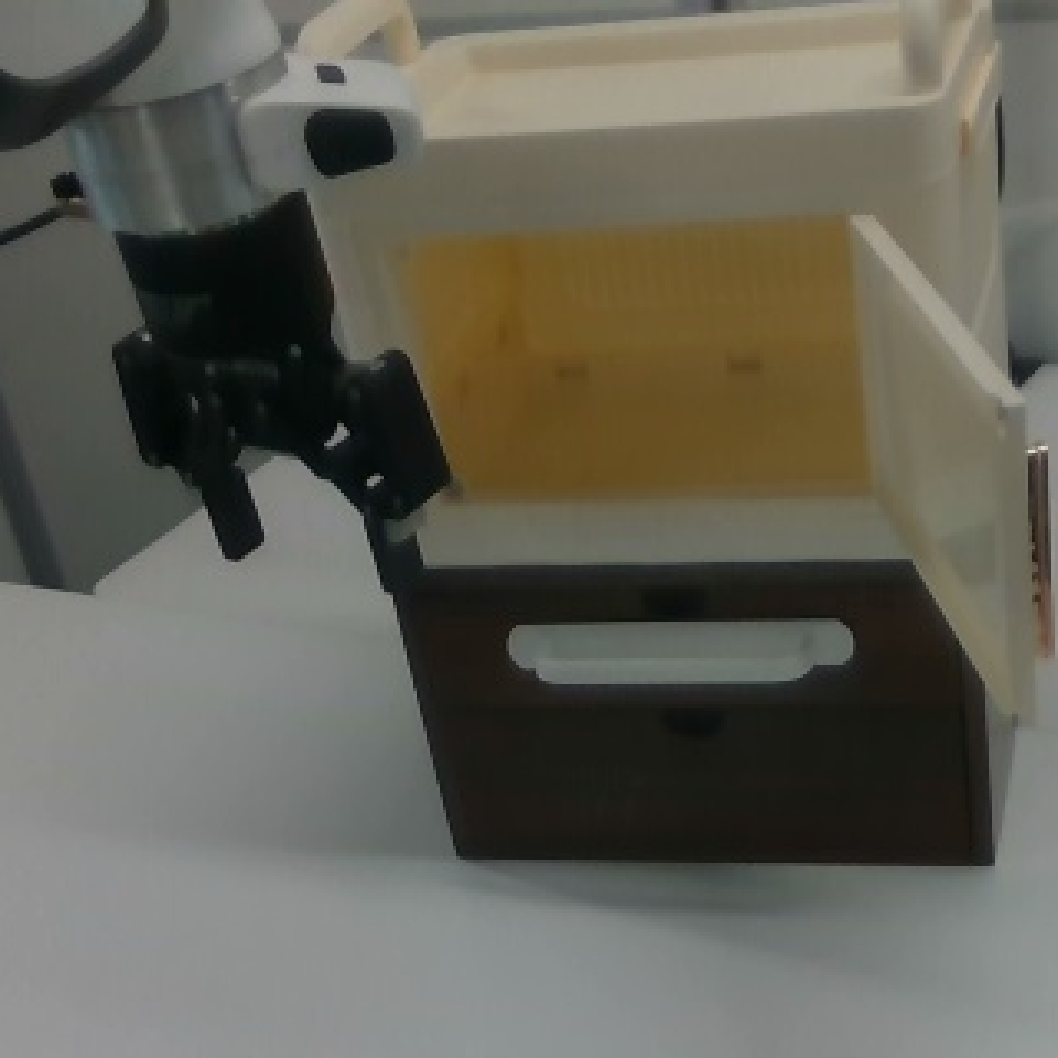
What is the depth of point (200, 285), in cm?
76.1
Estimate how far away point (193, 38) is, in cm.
71.0
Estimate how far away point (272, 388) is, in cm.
80.7
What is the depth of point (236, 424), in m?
0.833
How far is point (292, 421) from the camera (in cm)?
80.7
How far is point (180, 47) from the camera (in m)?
0.708
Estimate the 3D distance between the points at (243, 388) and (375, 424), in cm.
6.8
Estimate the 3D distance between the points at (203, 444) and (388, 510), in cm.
8.9
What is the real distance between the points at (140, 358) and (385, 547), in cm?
13.0
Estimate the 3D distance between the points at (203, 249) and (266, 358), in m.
0.054
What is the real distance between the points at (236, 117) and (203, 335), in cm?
8.6
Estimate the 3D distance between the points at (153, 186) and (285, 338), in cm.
7.7
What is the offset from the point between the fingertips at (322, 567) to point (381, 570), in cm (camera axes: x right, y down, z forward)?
3.2, 0.5, -3.7
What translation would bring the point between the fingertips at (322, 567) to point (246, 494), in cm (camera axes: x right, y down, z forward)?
-3.6, -3.4, 1.2
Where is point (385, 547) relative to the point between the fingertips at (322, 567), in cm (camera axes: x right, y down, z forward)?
3.4, -0.4, -4.3
